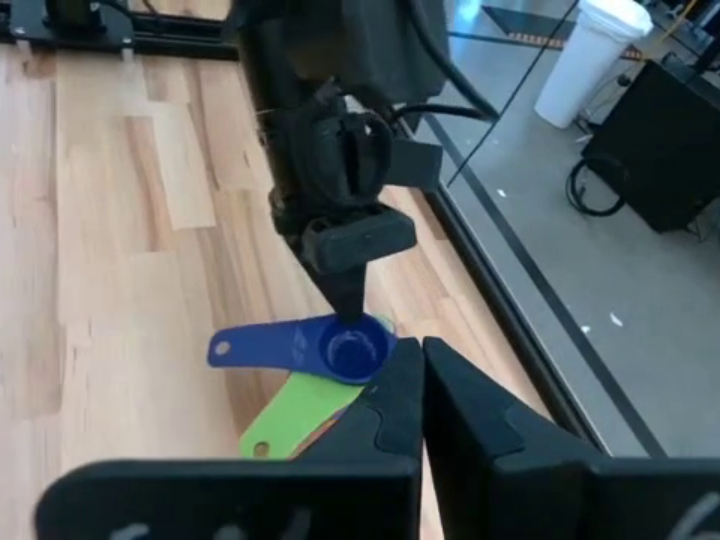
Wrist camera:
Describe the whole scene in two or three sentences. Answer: A black robot arm reaches down to a blue measuring cup that overlaps a green one on a wooden table. The dark gripper jaws of the camera's own arm fill the bottom of the view. Beyond the table's black edge is a grey floor with a white bin and a black boxy object.
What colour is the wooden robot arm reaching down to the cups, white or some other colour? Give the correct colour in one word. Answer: Black
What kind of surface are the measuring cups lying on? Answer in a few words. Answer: A light wooden tabletop
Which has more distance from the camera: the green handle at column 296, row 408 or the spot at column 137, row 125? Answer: the spot at column 137, row 125
